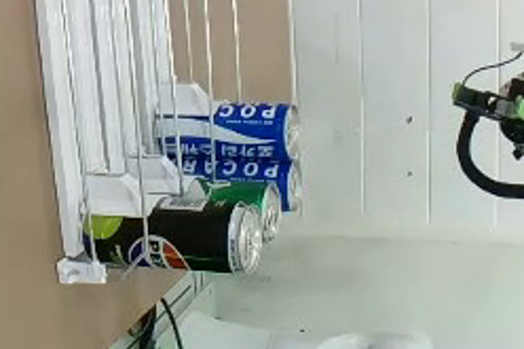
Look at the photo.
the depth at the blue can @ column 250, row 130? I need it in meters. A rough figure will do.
0.70 m
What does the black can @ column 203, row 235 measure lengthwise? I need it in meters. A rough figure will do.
0.13 m
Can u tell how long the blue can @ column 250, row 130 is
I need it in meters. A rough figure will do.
0.13 m
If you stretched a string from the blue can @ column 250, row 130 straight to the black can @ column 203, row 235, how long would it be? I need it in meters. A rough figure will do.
0.17 m
